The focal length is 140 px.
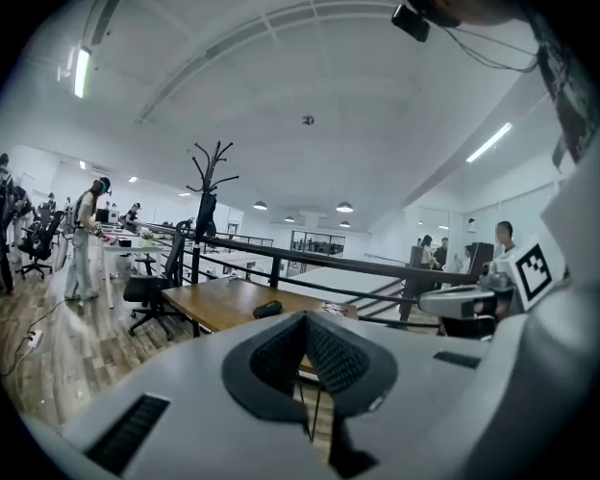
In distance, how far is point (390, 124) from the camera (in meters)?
2.13

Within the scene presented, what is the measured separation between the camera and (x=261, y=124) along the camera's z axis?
2.75 meters

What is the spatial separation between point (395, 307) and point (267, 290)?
2.35 meters

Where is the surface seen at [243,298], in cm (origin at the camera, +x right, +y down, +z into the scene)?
(-32.8, 34.2, 78.2)

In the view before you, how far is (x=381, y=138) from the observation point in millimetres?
2535

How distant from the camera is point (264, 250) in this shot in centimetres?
117.0

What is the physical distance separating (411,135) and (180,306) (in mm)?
3876

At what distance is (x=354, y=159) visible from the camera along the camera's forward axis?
3.39 meters

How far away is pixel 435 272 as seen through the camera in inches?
30.90

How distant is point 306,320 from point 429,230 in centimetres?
420.7

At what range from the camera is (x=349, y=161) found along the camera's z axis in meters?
3.51

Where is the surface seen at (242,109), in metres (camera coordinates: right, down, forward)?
(-1.185, -2.708, 2.284)

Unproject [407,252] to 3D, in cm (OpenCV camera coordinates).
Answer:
(245.4, 28.8, 288.3)

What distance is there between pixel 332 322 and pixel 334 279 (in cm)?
244.0

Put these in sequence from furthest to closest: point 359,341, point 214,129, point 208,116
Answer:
point 214,129 > point 208,116 > point 359,341

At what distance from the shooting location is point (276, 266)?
1163mm

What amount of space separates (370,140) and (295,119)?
1.71m

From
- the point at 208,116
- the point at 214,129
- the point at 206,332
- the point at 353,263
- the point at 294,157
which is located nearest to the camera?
the point at 353,263

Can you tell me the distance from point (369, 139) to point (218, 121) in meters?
3.48

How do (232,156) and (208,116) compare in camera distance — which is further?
(232,156)

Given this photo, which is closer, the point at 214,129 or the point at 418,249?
the point at 418,249

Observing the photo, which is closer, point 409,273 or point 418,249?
point 409,273

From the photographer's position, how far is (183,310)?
540mm
